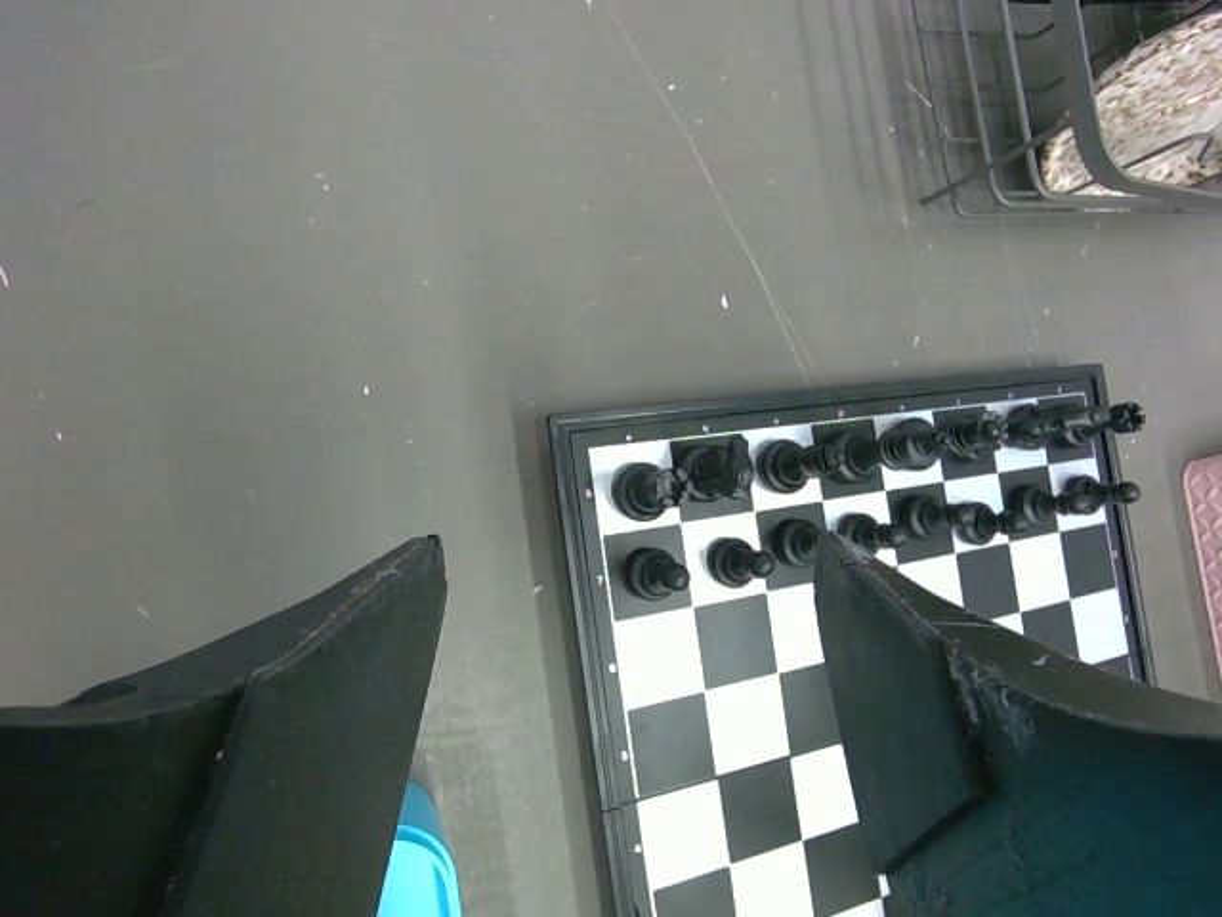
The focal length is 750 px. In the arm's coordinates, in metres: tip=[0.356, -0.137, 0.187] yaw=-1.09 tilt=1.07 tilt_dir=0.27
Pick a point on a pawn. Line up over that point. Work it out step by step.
Pawn: at (736, 562)
Going straight down, the gripper lands at: (487, 567)
Error right in the image ≈ 0.098 m
Error up in the image ≈ 0.002 m
Image right, in the arm's axes = (cos(yaw), sin(yaw)) = (cos(-1.09), sin(-1.09)) = (0.462, -0.887)
Image up, in the arm's axes = (-sin(yaw), cos(yaw)) = (0.887, 0.462)
Move = error right * image right + error up * image up = 0.098 * (0.462, -0.887) + 0.002 * (0.887, 0.462) = (0.047, -0.086) m
Goal = tip + move = (0.356, -0.137) + (0.047, -0.086) = (0.403, -0.223) m
Length of the move = sqrt(0.047^2 + (-0.086)^2) = 0.098 m
Lined up before moving (within 0.02 m)? 0.098 >= 0.02, so no
